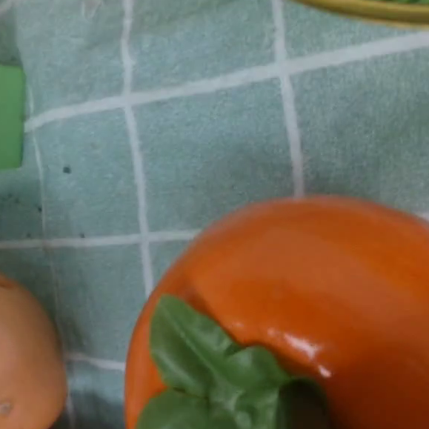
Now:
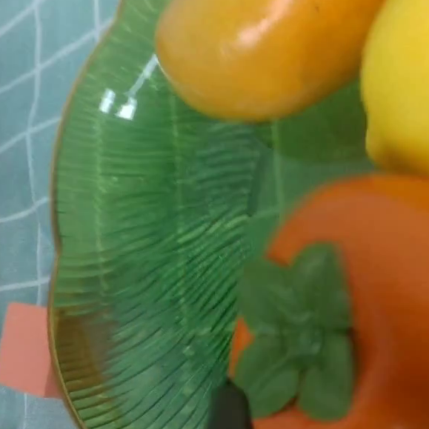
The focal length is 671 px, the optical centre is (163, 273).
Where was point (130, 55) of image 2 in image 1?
out of view
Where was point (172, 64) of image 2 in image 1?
out of view
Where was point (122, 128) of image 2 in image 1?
out of view
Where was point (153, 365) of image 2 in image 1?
out of view
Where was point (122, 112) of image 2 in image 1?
out of view
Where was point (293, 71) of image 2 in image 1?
out of view
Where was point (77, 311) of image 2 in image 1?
out of view
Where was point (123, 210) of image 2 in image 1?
out of view
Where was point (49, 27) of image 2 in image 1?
out of view
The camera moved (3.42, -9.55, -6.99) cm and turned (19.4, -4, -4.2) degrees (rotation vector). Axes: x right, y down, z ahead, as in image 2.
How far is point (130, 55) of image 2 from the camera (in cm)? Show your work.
Match in image 1: out of view, so can't triangulate
Depth ≈ 27.1 cm
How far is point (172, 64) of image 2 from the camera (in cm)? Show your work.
Match in image 1: out of view, so can't triangulate
Depth ≈ 23.5 cm
